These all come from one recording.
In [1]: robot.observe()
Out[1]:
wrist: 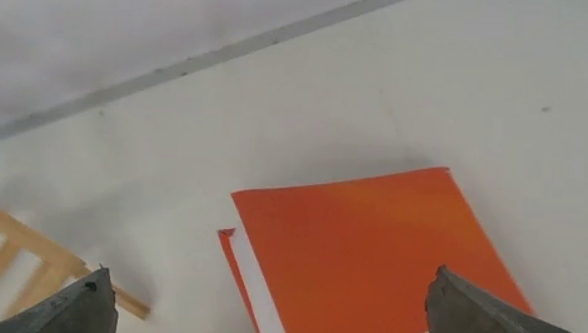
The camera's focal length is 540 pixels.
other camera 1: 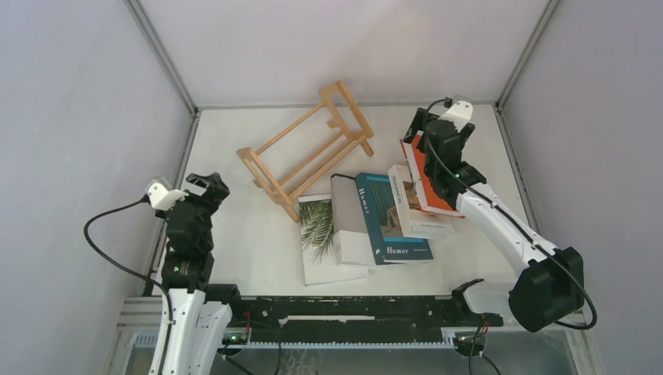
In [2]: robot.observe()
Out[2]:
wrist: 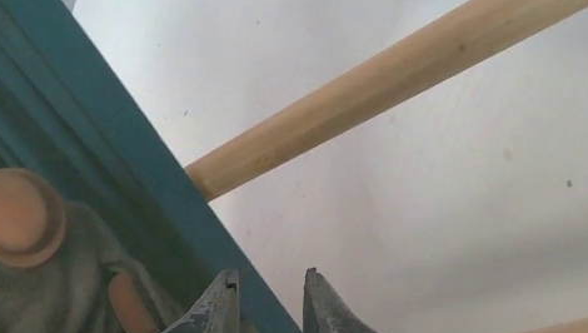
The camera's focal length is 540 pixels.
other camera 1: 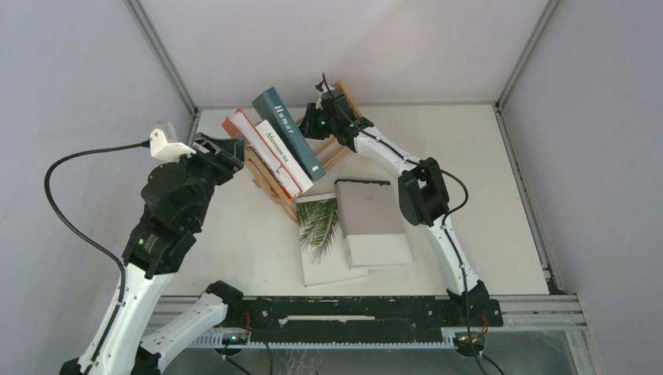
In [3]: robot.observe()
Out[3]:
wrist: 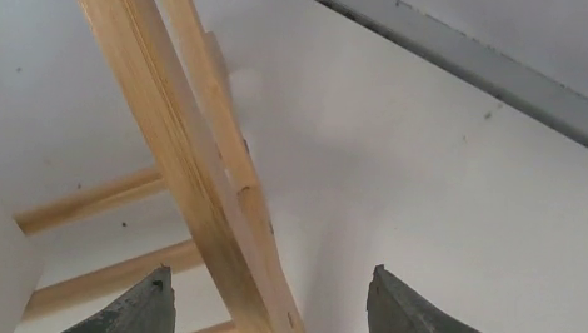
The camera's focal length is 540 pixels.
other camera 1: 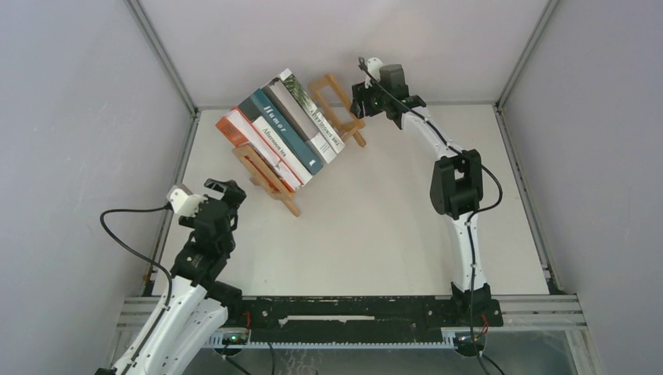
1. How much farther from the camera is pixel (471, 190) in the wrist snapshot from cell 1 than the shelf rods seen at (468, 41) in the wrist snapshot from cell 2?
29.6 centimeters.
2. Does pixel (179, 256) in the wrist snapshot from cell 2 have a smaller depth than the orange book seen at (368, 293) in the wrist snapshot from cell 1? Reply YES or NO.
YES.
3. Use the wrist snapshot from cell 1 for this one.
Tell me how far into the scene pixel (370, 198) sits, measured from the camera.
37.0 centimeters.
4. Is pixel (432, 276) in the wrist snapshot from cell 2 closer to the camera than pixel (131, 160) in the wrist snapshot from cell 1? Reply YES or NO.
YES.
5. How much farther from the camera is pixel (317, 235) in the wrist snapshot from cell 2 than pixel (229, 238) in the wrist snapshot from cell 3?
15.7 centimeters.
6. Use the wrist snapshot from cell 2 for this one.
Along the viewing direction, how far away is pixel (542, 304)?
22.8 centimeters.
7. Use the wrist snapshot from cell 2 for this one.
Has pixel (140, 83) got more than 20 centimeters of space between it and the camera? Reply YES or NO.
YES.
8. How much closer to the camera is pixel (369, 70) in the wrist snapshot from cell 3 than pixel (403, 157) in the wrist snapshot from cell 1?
12.8 centimeters.
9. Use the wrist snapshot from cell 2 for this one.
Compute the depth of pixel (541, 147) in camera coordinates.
24.1 centimeters.
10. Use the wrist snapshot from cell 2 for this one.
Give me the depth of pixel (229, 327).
10.6 centimeters.
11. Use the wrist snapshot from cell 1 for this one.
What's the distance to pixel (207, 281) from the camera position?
43.1 centimeters.
